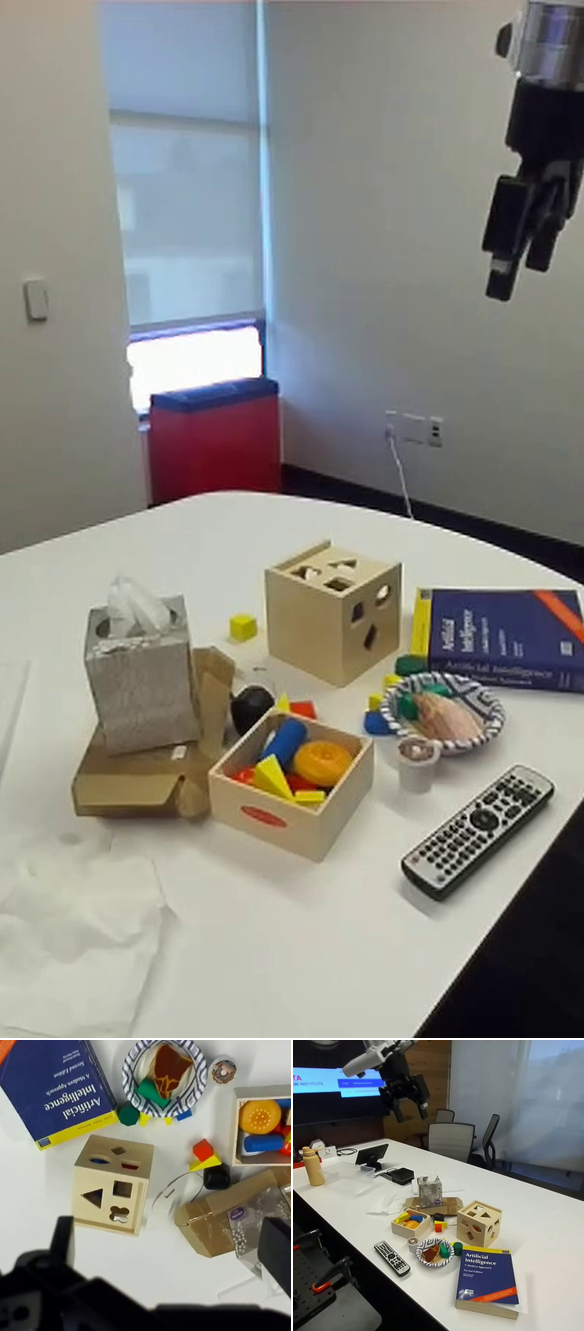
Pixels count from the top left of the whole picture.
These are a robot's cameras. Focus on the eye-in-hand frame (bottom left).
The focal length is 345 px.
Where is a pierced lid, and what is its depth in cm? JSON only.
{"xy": [107, 1198], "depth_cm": 66.8}
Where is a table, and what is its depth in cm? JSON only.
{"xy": [8, 1208], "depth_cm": 89.9}
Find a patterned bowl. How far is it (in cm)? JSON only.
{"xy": [200, 1071], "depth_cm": 59.8}
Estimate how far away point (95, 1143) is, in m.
0.718
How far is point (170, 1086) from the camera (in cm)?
61.7
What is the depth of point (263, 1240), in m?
0.156
